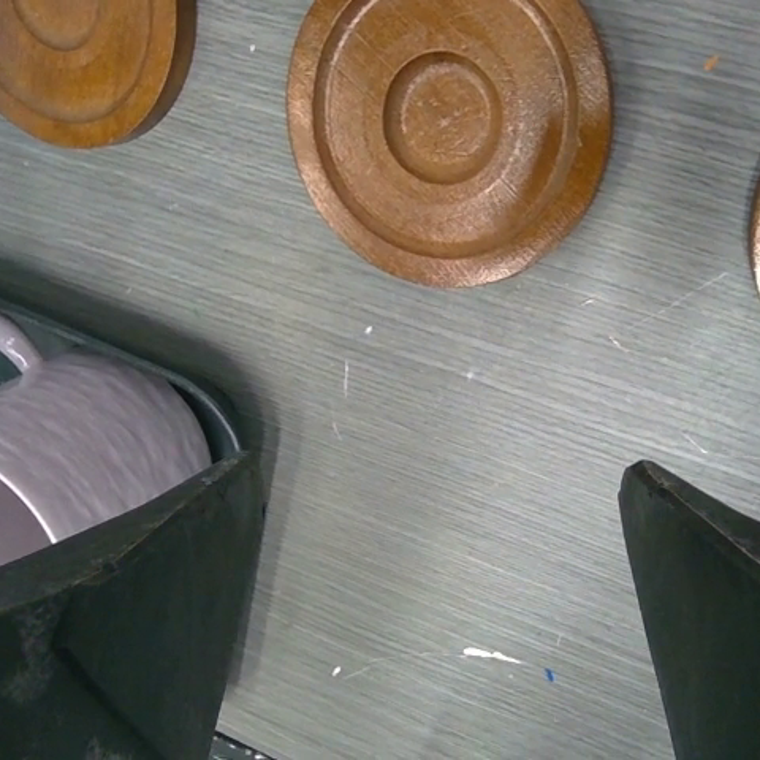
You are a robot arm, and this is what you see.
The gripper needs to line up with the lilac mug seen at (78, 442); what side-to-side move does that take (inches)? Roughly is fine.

6 in to the left.

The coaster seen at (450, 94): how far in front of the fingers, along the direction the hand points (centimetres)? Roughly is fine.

13 cm.

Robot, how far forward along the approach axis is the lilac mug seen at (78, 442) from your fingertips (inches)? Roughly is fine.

3 in.

